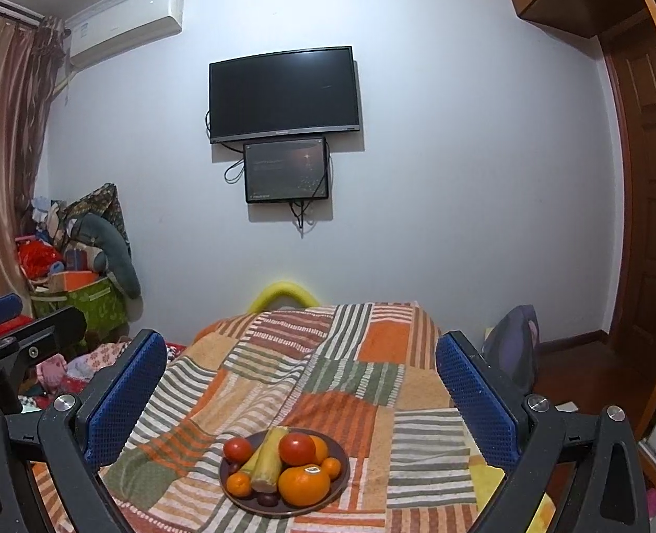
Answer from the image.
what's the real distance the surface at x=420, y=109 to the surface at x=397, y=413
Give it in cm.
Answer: 136.8 cm
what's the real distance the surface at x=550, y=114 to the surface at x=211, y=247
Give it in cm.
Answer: 202.2 cm
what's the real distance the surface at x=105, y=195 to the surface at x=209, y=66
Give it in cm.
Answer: 91.1 cm
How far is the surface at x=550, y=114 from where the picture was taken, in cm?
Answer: 134.3 cm
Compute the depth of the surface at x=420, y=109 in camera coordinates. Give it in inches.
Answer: 54.9 in
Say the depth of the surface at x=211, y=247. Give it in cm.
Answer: 158.7 cm
